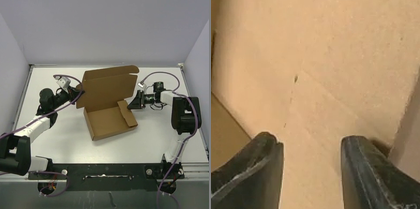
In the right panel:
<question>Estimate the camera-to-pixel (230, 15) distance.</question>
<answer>353 millimeters</answer>
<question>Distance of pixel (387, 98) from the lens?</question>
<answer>141 millimeters</answer>
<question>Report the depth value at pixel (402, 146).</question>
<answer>146 millimeters</answer>
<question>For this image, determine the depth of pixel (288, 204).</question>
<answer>195 millimeters</answer>
